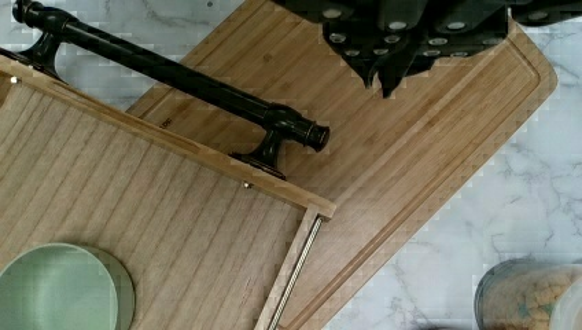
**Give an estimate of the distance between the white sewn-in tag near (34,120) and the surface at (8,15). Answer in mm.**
no white sewn-in tag in this image

